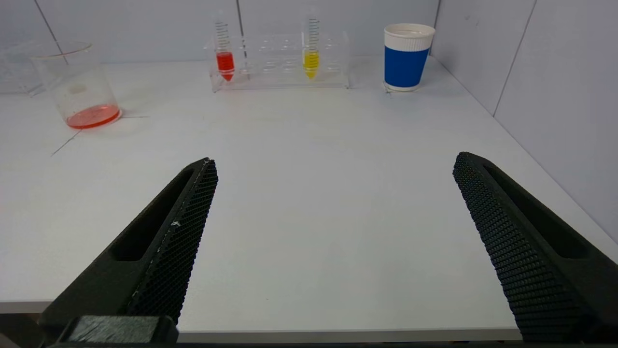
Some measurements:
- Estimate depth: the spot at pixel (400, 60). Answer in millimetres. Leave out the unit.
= 484
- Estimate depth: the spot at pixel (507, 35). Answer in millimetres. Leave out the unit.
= 406
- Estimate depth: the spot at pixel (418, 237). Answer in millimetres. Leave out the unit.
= 275
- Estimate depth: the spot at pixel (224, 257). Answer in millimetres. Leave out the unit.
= 265
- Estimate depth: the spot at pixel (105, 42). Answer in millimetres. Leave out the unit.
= 660
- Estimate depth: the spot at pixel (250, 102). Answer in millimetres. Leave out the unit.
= 504
